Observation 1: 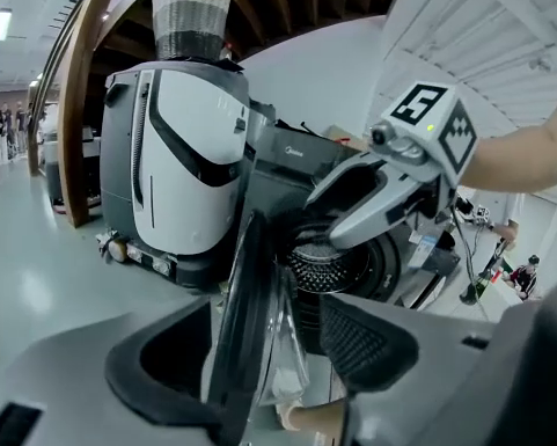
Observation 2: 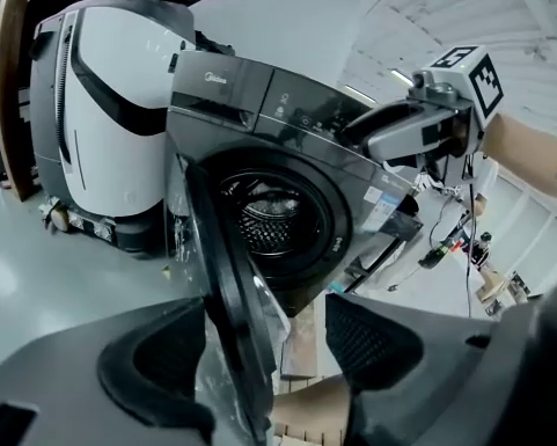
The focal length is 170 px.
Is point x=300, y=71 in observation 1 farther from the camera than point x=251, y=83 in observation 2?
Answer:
yes
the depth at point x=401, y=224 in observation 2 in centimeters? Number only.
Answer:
98.5
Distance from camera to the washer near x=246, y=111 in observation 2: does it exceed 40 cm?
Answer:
no
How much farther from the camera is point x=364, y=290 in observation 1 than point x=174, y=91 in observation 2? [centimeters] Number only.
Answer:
28.1
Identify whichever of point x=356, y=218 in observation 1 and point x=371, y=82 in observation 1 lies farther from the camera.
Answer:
point x=371, y=82 in observation 1
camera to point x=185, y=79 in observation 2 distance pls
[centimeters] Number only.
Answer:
25.8
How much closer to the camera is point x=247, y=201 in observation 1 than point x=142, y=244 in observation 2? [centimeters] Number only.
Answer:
15.8
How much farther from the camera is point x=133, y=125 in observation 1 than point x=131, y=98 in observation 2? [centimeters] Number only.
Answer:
13.6
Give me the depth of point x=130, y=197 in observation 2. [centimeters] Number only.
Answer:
55.9
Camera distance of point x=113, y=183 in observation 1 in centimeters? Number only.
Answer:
61.9
